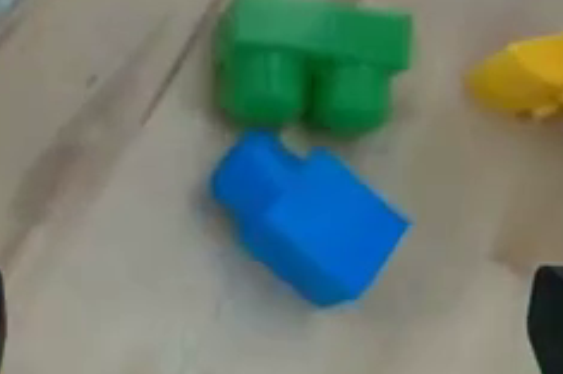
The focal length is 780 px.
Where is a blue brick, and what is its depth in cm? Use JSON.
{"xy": [310, 219], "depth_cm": 23.7}
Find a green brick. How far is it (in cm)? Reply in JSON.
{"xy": [315, 58], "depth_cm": 25.8}
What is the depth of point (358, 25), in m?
0.26
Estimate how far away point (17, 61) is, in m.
0.26
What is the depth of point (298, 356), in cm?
25.6
